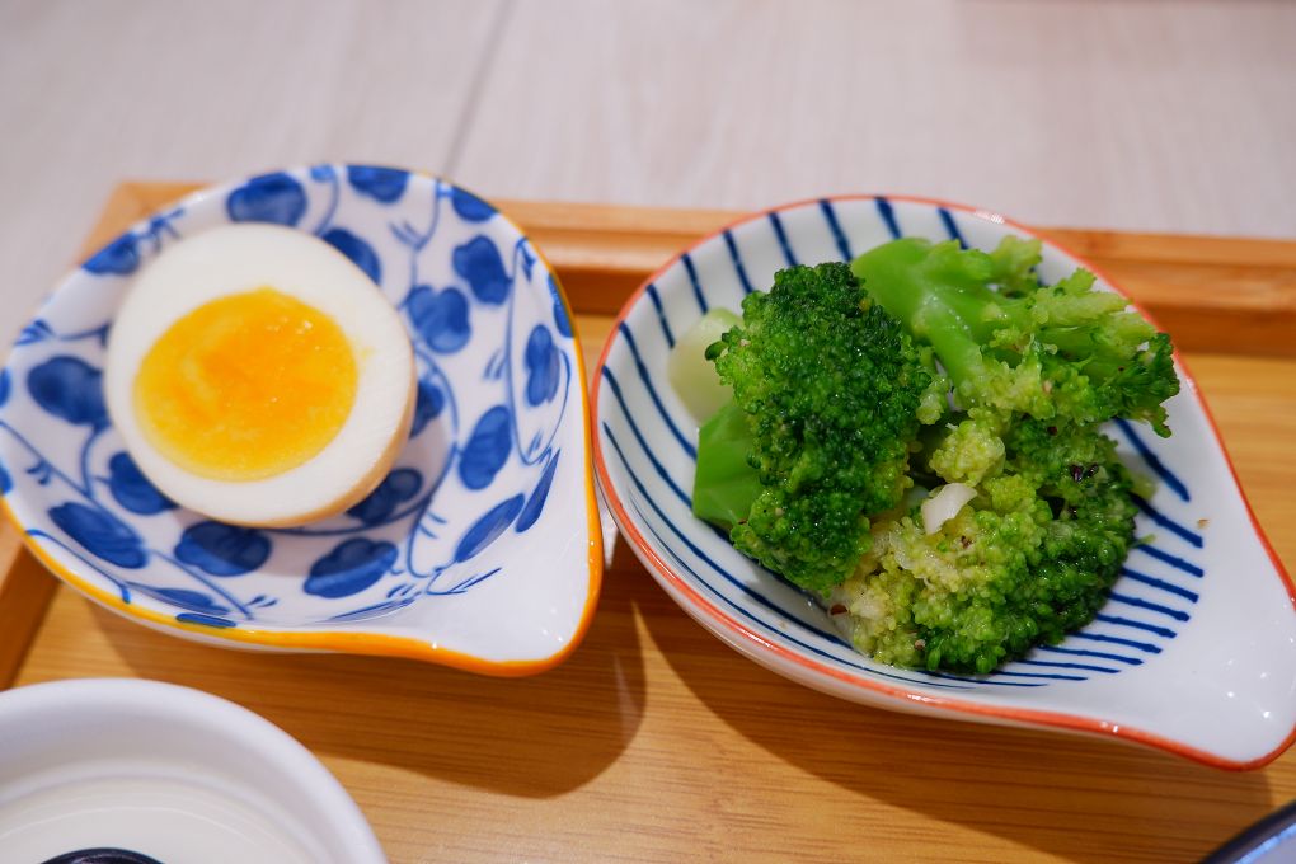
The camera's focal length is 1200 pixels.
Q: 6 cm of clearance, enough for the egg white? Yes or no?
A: yes
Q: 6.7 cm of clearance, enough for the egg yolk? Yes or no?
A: yes
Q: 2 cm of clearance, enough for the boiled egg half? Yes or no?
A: no
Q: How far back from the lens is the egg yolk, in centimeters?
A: about 18.7 cm
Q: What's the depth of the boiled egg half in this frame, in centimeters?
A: about 18.8 cm
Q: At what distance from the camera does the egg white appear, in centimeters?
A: about 19.5 cm
